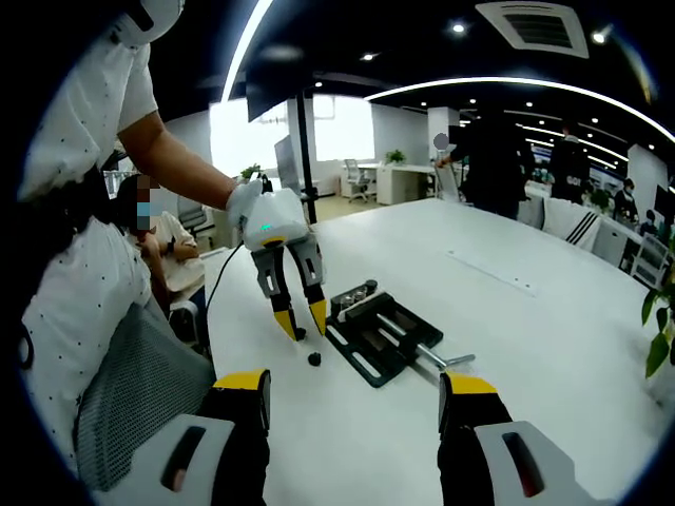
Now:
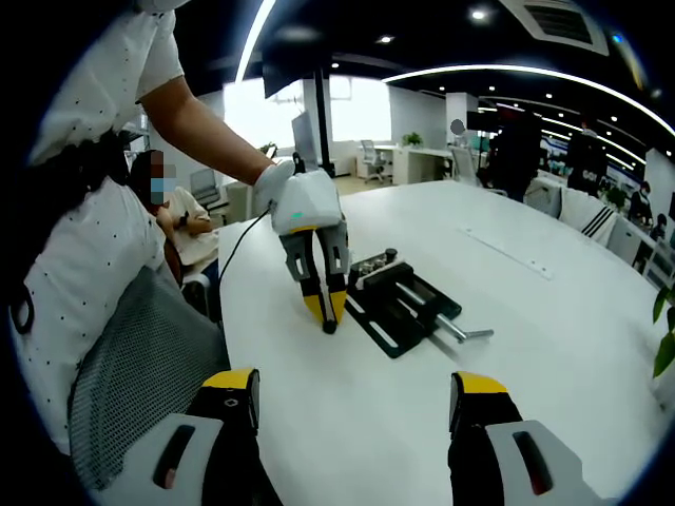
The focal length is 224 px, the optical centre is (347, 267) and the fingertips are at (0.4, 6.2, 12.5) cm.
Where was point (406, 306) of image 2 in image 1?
[388, 336]
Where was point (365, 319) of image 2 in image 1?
[348, 351]
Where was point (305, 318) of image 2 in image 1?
[289, 350]
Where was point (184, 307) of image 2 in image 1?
[173, 341]
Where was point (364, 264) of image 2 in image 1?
[345, 297]
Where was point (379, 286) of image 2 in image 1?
[360, 318]
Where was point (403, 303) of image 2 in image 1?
[384, 333]
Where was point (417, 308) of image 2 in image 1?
[398, 338]
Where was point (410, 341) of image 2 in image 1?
[393, 370]
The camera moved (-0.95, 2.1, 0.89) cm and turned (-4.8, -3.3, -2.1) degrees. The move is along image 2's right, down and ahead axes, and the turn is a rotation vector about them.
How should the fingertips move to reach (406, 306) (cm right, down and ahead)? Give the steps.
Match in image 1: (388, 336)
Lens distortion: too large to triangulate
Depth by eye ≈ 29.8 cm
Right of the camera ≈ 8.1 cm
Down from the camera ≈ 5.3 cm
Offset = (right, down, depth) − fingertips = (8.1, 5.3, 29.8) − (0.4, 6.2, 12.5) = (7.7, -0.9, 17.3) cm
Between the fingers? no
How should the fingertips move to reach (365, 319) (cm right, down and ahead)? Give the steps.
Match in image 1: (348, 351)
Lens distortion: too large to triangulate
Depth by eye ≈ 30.3 cm
Right of the camera ≈ 2.4 cm
Down from the camera ≈ 7.2 cm
Offset = (right, down, depth) − fingertips = (2.4, 7.2, 30.3) − (0.4, 6.2, 12.5) = (2.0, 1.0, 17.8) cm
Between the fingers? no
